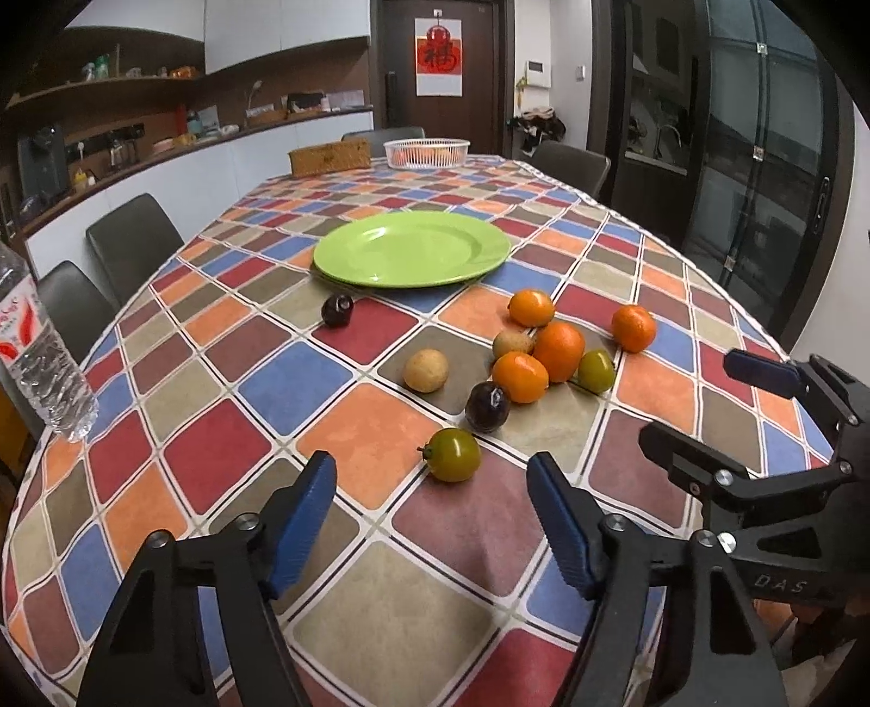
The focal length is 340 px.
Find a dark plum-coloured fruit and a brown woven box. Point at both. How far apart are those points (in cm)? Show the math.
Dark plum-coloured fruit: pixel (488, 408), depth ≈ 17.8 cm
Brown woven box: pixel (342, 155), depth ≈ 84.9 cm
Difference across the image ≈ 74.2 cm
Depth difference = 84.9 − 17.8 = 67.1 cm
Straight-line distance = √(difference across the image² + depth difference²) = √(74.2² + 67.1²) = 100.0 cm
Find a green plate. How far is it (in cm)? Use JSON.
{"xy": [397, 249], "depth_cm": 37.2}
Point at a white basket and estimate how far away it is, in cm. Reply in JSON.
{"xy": [424, 153], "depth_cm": 80.8}
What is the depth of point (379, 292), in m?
0.306
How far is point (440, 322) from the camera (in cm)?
27.2
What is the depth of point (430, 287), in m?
0.310
